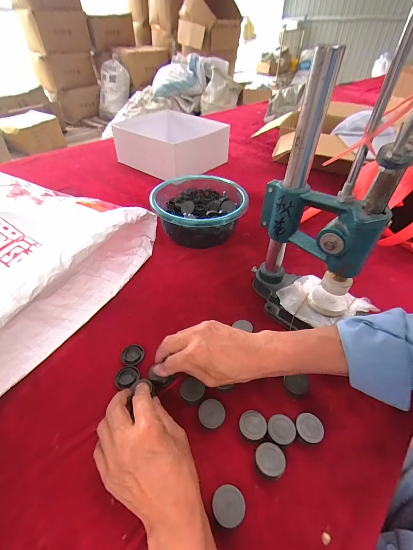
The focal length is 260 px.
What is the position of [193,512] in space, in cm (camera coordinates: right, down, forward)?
(-1.2, 21.5, 23.8)

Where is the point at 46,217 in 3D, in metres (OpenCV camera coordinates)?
(-0.296, -0.107, 0.487)

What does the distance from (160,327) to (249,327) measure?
0.14m

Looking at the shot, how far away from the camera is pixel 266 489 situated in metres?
0.28

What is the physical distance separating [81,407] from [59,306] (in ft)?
0.56

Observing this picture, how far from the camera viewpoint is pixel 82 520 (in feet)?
0.87

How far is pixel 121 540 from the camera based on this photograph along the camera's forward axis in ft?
0.84

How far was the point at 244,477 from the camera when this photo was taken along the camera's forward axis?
0.29m

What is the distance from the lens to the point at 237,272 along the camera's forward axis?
529 mm

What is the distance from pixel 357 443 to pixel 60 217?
576 millimetres

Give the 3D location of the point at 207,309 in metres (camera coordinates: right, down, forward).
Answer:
(0.001, 0.061, 0.458)

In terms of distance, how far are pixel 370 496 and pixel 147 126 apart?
1.19 metres

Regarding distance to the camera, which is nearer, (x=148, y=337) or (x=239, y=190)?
(x=148, y=337)

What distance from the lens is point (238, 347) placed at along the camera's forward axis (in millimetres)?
313

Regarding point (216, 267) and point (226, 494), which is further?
point (216, 267)

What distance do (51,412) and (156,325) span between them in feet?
0.58

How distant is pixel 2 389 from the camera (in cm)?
33.4

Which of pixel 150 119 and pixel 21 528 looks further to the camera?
pixel 150 119

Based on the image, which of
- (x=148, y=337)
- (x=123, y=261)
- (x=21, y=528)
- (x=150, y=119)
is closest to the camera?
(x=21, y=528)

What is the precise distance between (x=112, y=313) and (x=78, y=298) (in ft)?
0.21

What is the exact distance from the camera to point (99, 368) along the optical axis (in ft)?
1.24

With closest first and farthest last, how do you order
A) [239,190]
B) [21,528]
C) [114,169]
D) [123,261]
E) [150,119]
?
[21,528], [123,261], [239,190], [114,169], [150,119]

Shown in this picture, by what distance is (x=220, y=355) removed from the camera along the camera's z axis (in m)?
0.30
